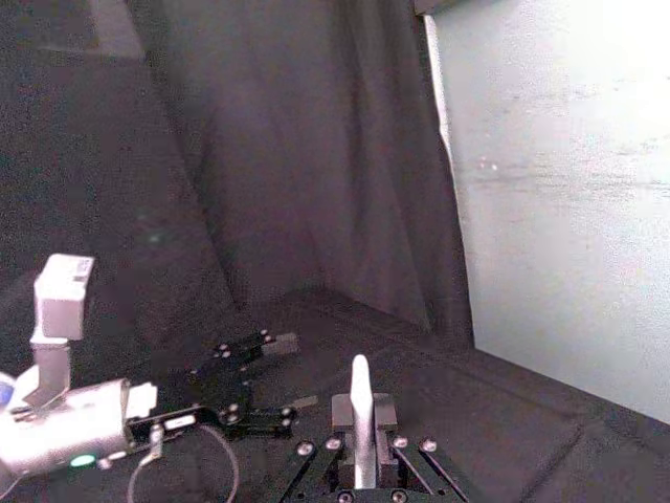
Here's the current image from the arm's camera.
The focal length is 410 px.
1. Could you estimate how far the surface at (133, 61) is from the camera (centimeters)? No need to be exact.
66cm
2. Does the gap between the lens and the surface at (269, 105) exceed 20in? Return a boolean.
true
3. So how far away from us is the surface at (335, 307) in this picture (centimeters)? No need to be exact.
76cm
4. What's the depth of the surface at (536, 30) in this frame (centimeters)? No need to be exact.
63cm
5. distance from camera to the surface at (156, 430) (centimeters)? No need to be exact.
33cm
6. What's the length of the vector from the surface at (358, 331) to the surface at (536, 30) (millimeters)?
543mm
